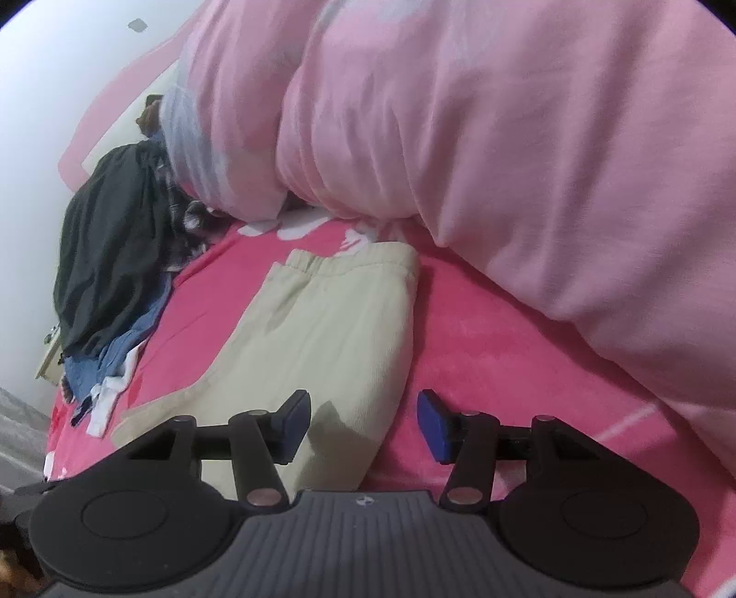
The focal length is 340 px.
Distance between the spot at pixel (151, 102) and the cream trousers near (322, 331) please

757 mm

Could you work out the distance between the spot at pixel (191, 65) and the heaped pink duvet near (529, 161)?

311 mm

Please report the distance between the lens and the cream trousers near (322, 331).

193 mm

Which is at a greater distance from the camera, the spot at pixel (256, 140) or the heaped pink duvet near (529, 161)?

the spot at pixel (256, 140)

